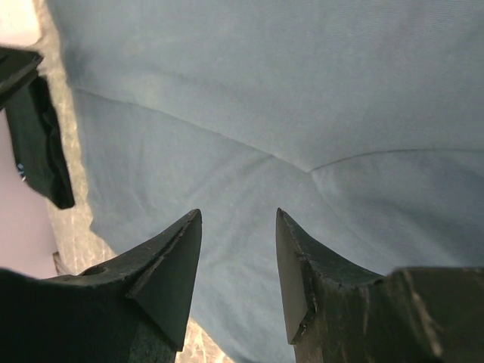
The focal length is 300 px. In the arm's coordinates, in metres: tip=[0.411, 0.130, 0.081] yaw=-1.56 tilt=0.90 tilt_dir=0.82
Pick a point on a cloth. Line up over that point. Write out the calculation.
Cloth: at (333, 113)
Spot straight below the gripper: (306, 187)
Error right in the picture ≈ 0.017 m
Error up in the picture ≈ 0.048 m
Picture right, in the arm's axes = (cos(yaw), sin(yaw)) = (cos(-1.56), sin(-1.56)) = (0.011, -1.000)
Picture up, in the arm's axes = (-sin(yaw), cos(yaw)) = (1.000, 0.011)
Move = error right × picture right + error up × picture up = 0.017 × (0.011, -1.000) + 0.048 × (1.000, 0.011) = (0.048, -0.016) m
New position = tip + move = (0.411, 0.130) + (0.048, -0.016) = (0.459, 0.114) m
Length of the move = √(0.048² + (-0.016)²) = 0.051 m
Lined up before moving (within 0.02 m)? 0.051 ≥ 0.02, so no
